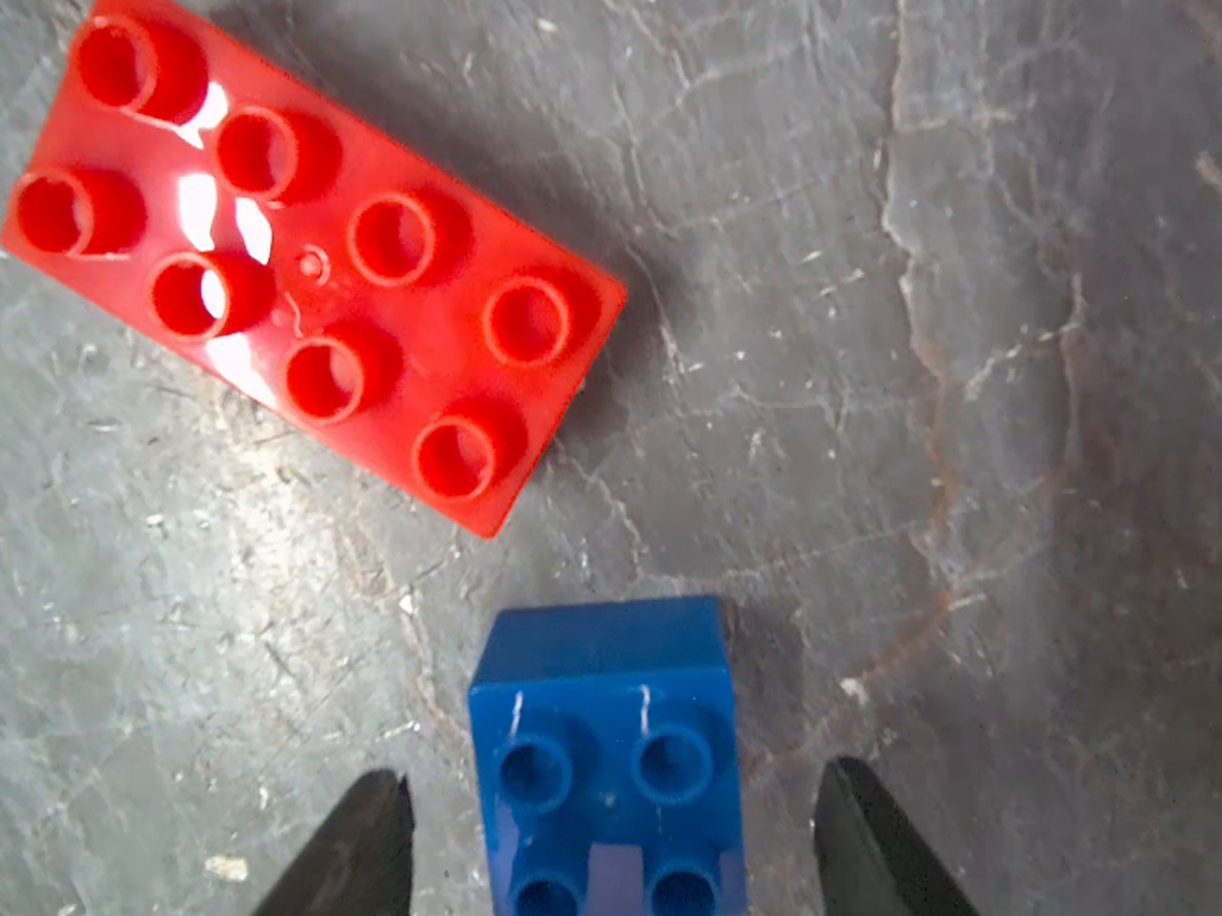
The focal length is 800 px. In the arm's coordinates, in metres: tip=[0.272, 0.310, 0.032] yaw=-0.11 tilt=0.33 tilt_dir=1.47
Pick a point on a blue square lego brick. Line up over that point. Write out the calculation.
Blue square lego brick: at (597, 697)
Spot straight below the gripper: (614, 841)
Gap right in the image ≈ -0.003 m
Gap up in the image ≈ 0.017 m
Image right, in the arm's axes = (cos(yaw), sin(yaw)) = (cos(-0.11), sin(-0.11)) = (0.994, -0.110)
Image up, in the arm's axes = (-sin(yaw), cos(yaw)) = (0.110, 0.994)
Move = gap right * image right + gap up * image up = -0.003 * (0.994, -0.110) + 0.017 * (0.110, 0.994) = (-0.001, 0.017) m
Target = tip + move = (0.272, 0.310) + (-0.001, 0.017) = (0.271, 0.327) m
Distance to move = sqrt((-0.001)^2 + 0.017^2) = 0.017 m
Lined up to begin with (within 0.02 m)? 0.017 < 0.02, so yes
